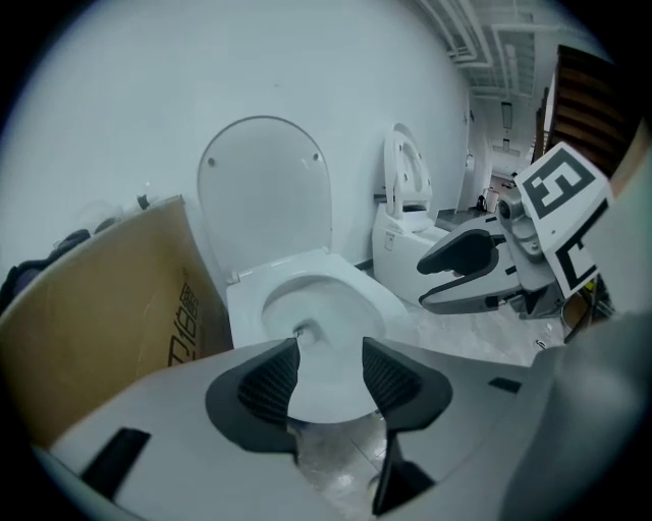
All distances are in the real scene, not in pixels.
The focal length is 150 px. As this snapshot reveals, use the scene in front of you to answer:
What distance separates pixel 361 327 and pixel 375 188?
2.654 ft

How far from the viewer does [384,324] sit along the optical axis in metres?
0.29

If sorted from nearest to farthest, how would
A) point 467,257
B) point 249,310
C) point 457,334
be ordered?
point 467,257 < point 249,310 < point 457,334

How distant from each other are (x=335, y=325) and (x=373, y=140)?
37.19 inches

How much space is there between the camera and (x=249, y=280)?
0.37 m

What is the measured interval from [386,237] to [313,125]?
2.154 ft

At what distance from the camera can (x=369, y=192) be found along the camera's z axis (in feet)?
2.81

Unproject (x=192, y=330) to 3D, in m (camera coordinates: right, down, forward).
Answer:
(-0.291, 0.149, 0.249)

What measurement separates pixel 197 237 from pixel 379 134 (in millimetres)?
1046

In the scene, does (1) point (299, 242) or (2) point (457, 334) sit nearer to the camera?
(1) point (299, 242)

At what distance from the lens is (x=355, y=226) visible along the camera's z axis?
894 millimetres

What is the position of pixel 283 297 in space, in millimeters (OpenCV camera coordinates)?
(-137, 113, 456)

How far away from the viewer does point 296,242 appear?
0.45 meters

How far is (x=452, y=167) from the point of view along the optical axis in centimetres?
143.9

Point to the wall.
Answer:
[122,111]

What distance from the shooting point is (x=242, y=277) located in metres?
0.37

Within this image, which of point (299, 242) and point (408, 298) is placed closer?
point (299, 242)

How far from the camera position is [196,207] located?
1.399 feet
